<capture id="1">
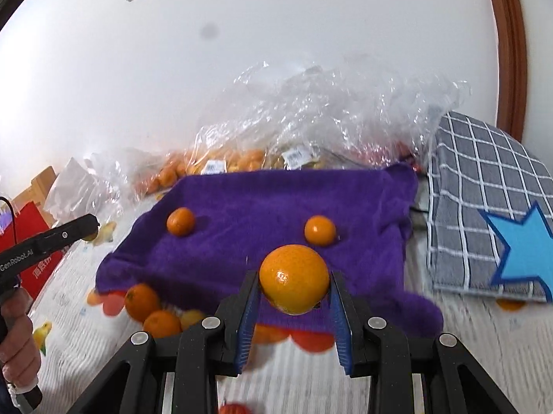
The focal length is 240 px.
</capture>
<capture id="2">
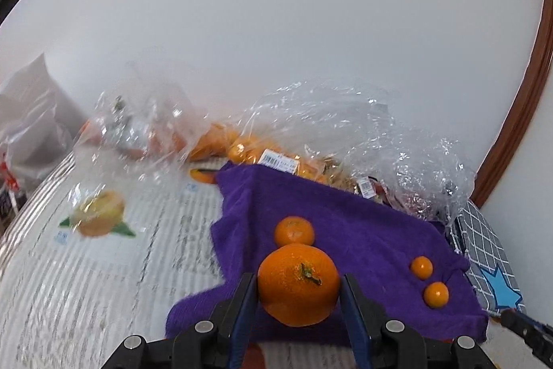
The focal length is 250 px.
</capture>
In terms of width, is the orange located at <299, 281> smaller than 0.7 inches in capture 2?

no

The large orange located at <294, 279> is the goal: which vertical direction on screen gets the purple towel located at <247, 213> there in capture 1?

down

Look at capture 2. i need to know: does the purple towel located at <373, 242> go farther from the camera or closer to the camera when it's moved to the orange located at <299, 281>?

closer

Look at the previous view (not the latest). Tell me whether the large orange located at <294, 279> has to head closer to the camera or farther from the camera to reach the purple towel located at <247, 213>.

farther

